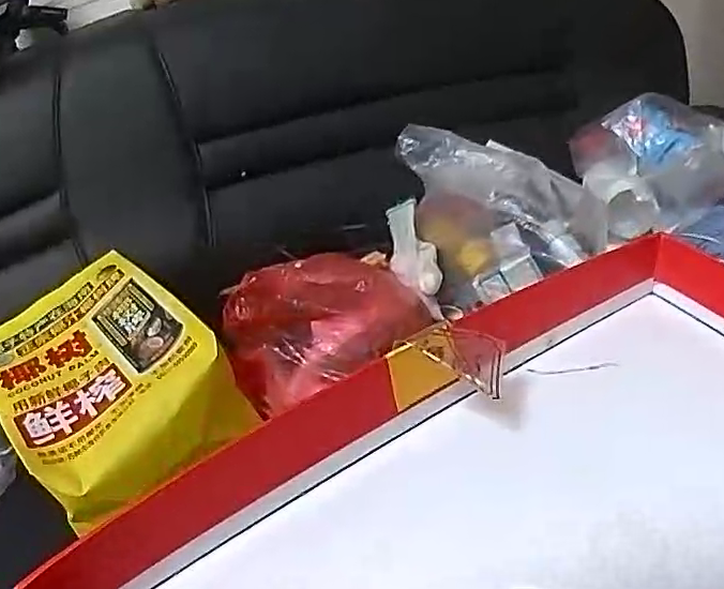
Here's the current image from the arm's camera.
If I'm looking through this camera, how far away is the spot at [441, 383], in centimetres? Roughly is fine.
About 21 cm
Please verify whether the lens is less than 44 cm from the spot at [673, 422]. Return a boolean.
True
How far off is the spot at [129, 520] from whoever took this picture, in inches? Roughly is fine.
About 6 in
